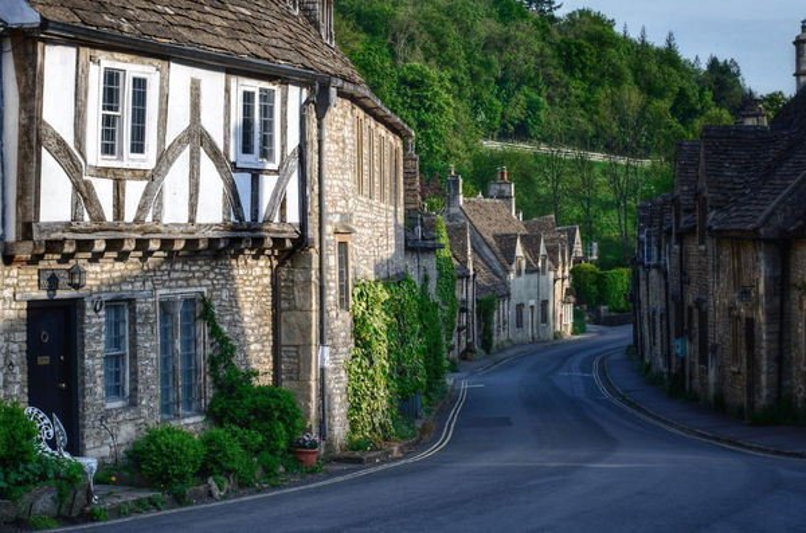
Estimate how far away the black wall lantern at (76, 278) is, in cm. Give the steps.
Edge pixels: (77, 263), (77, 290)
Actual size ≈ 37.6 cm
Size in the image = 290 - 263 = 27 px
Focal length ≈ 1340 px
Distance from the camera = focal length * actual size / size in the image = 1340 * 37.6 / 27 = 1866.1 cm
